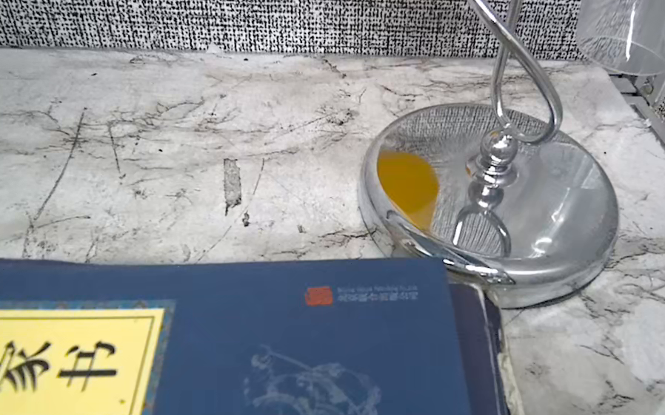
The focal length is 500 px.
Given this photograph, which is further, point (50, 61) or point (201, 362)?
point (50, 61)

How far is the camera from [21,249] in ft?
0.883

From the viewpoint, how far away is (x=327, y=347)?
130mm

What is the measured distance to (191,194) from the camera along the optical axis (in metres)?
0.303

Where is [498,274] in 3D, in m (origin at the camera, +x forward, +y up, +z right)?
(0.236, -0.031, 0.083)

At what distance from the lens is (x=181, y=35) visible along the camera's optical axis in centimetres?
45.3

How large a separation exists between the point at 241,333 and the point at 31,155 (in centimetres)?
25.4

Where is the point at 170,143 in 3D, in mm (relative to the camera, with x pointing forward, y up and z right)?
(338, 37, -101)

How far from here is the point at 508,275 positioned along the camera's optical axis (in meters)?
0.235

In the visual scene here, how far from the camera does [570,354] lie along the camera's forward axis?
0.717ft

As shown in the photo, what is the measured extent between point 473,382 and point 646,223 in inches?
8.86

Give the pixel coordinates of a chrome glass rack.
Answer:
(496, 197)

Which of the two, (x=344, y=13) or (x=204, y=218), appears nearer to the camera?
(x=204, y=218)

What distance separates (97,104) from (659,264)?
1.213 feet

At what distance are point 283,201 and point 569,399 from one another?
183mm

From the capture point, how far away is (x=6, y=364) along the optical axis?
4.95 inches

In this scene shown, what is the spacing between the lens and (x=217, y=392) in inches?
4.70

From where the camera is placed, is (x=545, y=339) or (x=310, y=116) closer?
(x=545, y=339)
